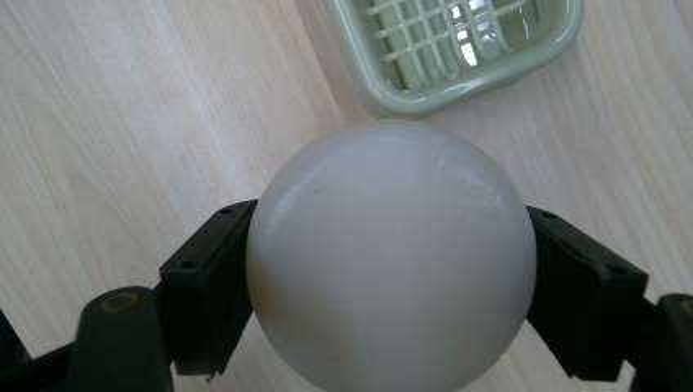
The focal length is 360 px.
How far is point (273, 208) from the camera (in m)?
0.074
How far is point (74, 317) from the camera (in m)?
0.181
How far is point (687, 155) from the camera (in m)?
0.166
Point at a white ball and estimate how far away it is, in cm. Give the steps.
Position in the image: (393, 257)
Edge pixels: (247, 256), (535, 256)
Size in pixels = 535 − 247 = 288 px
Real size ≈ 6.2 cm
Depth = focal length × real size / size in pixels = 360 × 6.2 / 288 = 7.8 cm
